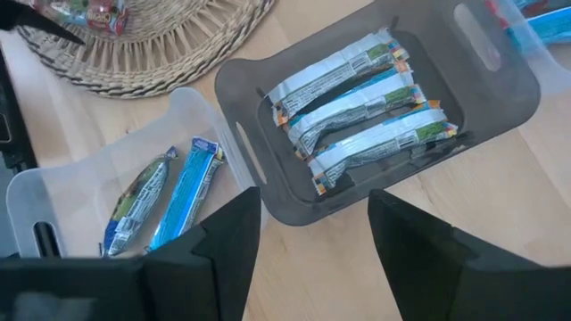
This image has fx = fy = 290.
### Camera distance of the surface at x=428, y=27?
~0.256 meters

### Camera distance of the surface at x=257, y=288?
~0.277 meters

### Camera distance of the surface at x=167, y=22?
~0.329 meters

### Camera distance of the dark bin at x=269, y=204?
~0.201 meters

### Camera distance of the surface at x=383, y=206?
~0.093 meters

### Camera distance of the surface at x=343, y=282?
~0.265 meters

